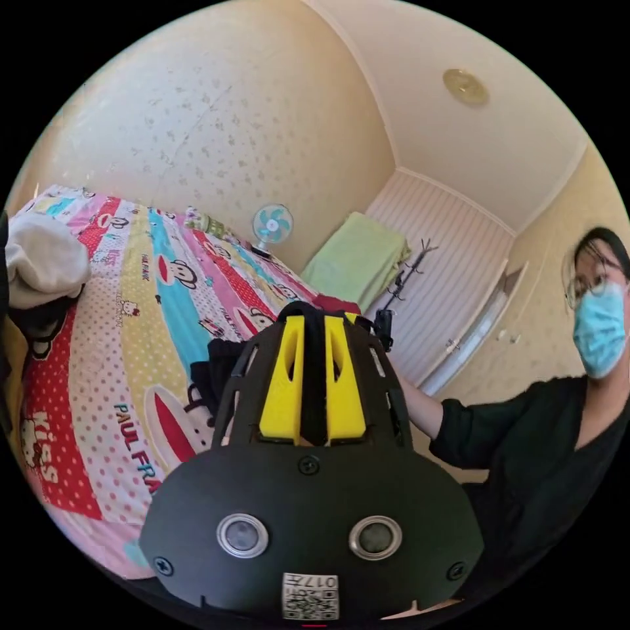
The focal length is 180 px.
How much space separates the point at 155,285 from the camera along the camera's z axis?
1.333 ft

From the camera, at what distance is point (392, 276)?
2387 millimetres

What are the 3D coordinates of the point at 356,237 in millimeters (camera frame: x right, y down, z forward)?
(535, -1184, 2426)

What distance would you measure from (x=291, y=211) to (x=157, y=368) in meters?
2.04

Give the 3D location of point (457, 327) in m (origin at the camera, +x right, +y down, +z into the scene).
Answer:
(1.960, 0.093, 2.159)

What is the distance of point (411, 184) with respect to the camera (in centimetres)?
234.6

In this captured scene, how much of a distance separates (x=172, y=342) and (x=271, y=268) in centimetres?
121.4

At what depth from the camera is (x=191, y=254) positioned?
734 mm

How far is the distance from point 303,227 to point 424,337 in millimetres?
2232

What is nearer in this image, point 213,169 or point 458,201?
point 213,169

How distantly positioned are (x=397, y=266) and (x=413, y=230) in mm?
720

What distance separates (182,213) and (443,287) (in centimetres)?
311.8

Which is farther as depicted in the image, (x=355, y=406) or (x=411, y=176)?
(x=411, y=176)

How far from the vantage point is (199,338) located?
0.39 meters

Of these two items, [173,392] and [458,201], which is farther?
[458,201]

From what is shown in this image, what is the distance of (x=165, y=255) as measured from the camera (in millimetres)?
552

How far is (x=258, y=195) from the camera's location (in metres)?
1.44

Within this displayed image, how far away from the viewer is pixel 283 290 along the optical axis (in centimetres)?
113.9

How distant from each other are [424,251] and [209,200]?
257.8cm

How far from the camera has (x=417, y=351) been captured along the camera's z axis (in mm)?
2447

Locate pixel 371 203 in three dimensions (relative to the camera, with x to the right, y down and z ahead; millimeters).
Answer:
(890, -1968, 2668)

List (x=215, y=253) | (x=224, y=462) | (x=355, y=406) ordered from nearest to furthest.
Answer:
1. (x=224, y=462)
2. (x=355, y=406)
3. (x=215, y=253)

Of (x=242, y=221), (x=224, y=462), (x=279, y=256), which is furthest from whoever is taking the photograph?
(x=279, y=256)
